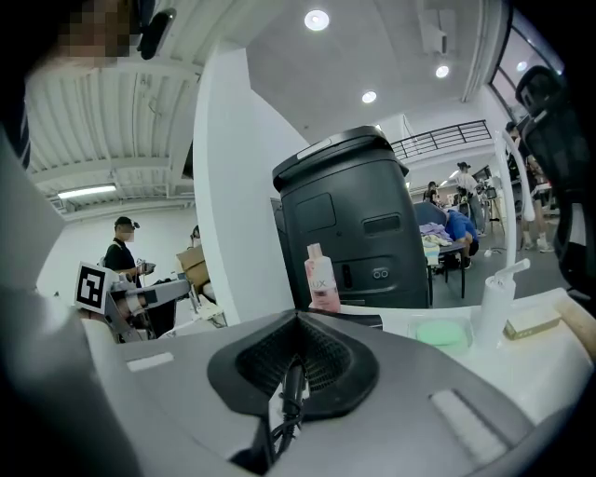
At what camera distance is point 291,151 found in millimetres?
2226

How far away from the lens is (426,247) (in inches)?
35.95

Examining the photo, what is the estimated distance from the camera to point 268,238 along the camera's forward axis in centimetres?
52.3

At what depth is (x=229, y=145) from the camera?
43.9cm

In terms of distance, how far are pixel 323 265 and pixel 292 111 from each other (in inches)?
182.06

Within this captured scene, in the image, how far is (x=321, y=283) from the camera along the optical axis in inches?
12.08

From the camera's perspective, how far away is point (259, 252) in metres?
0.482

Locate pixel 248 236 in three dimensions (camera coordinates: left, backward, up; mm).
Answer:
(164, -458, 18)

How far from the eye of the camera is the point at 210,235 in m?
0.410

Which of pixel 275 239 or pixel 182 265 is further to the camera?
pixel 182 265

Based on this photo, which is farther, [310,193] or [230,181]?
[310,193]

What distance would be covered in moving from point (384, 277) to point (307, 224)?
33.3cm

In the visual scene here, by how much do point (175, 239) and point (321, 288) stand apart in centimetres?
417.7

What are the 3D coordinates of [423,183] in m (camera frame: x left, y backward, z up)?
(-4.753, -4.015, 2.203)

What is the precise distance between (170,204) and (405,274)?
4.331 metres

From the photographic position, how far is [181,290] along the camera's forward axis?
18.7cm

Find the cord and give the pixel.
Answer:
(289, 391)

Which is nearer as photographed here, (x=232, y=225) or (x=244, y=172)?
(x=232, y=225)
